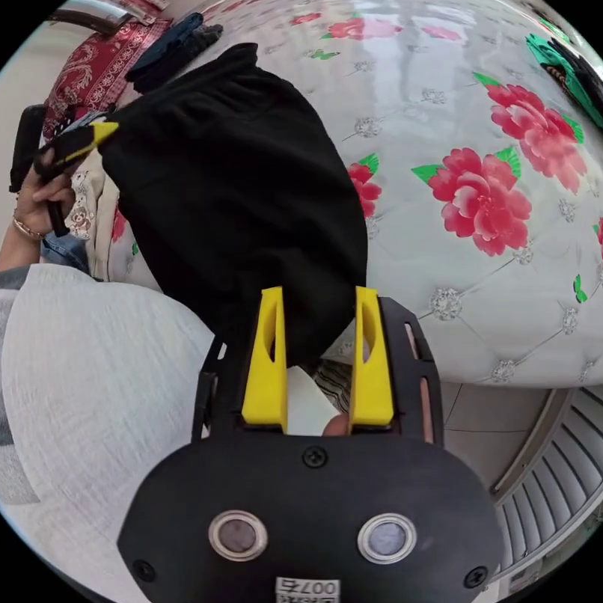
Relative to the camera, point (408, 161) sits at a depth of 7.8 inches.
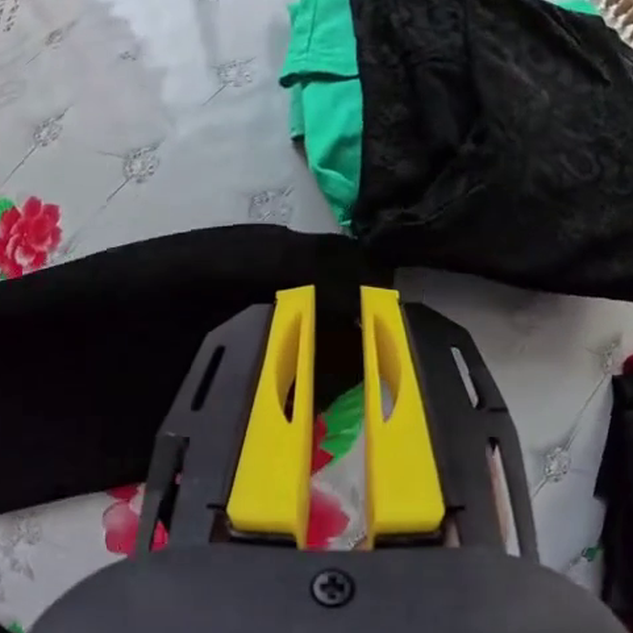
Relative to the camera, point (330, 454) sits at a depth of 11.0 inches.
